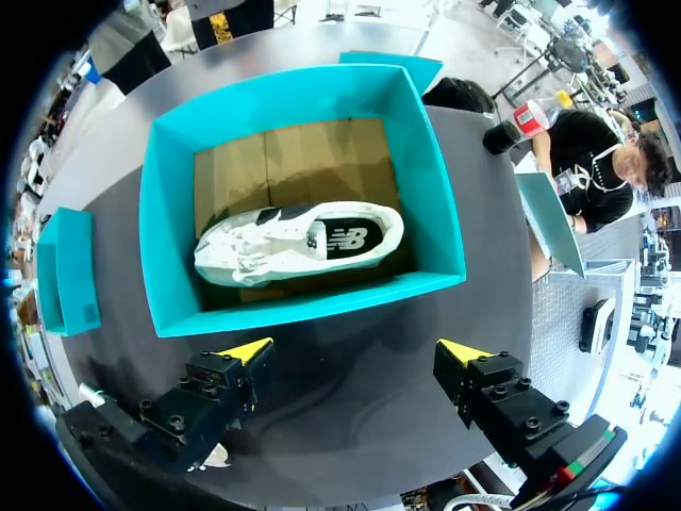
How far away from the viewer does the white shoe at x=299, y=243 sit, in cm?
23.9 cm.
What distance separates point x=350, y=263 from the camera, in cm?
24.9 cm.
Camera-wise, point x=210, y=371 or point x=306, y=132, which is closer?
Point x=210, y=371.
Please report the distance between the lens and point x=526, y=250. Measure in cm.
40.5 cm.
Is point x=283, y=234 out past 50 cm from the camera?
No.
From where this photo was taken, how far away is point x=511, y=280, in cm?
39.8 cm.
